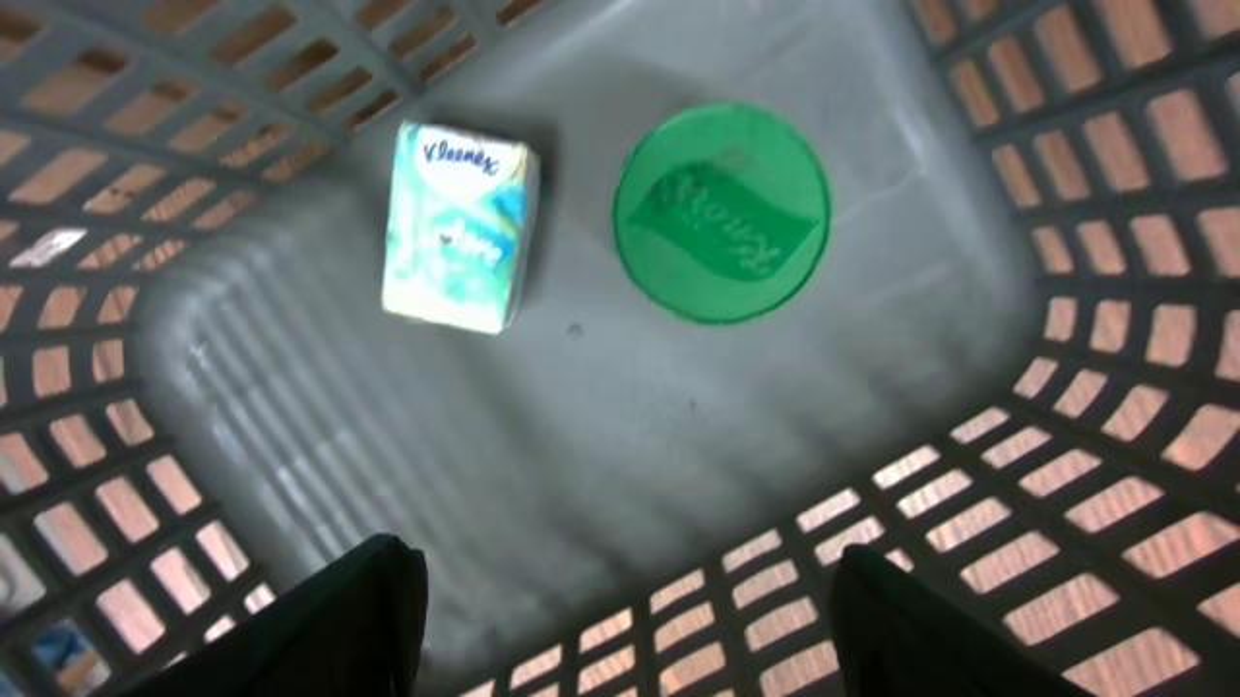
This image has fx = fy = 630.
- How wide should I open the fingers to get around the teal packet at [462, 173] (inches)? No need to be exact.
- 2 inches
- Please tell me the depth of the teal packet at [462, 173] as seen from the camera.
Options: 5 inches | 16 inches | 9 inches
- 9 inches
